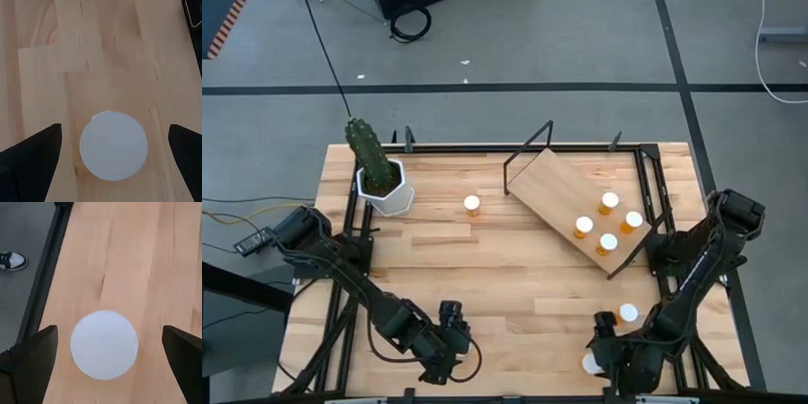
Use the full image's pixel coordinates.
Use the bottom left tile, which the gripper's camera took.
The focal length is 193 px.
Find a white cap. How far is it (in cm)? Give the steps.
Pixel: (103, 344)
Edges: (88, 314), (119, 375)
Apparent size = √((119 - 88)² + (375 - 314)²) = 68 px
Real size ≈ 4.4 cm
Depth = focal length × real size / apparent size = 193 × 4.4 / 68 = 12.5 cm
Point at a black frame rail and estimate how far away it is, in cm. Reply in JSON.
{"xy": [39, 293], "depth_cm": 20.7}
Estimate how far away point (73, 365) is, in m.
0.185
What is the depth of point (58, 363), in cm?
18.7
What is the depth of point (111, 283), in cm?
20.1
